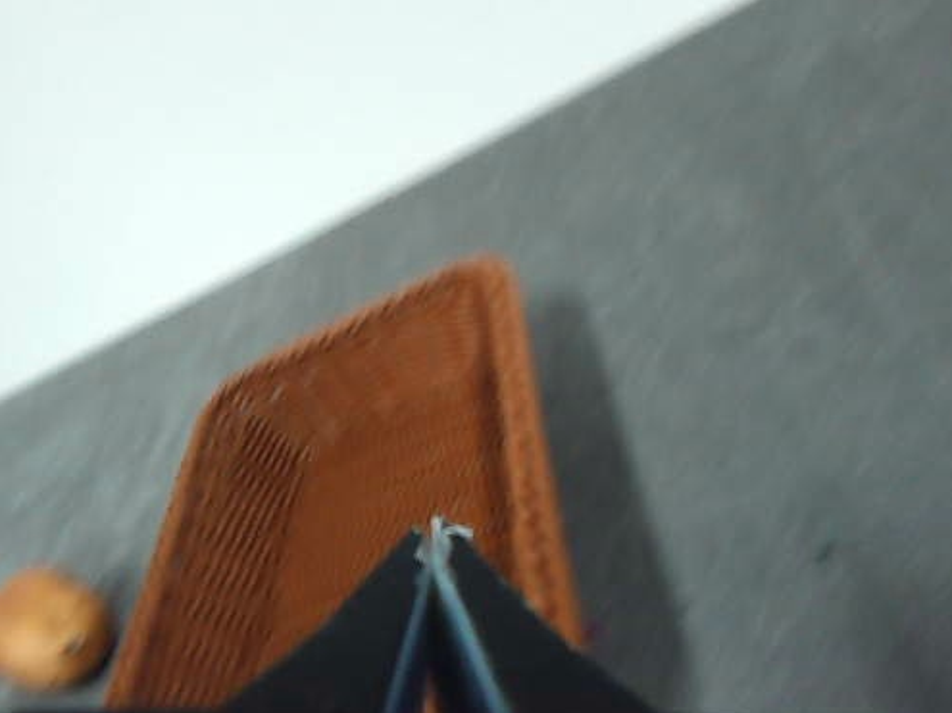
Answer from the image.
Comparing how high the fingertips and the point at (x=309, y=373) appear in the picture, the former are lower.
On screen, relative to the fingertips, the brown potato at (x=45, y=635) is lower.
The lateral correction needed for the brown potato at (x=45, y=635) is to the left.
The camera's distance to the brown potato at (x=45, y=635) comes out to 43.3 cm.
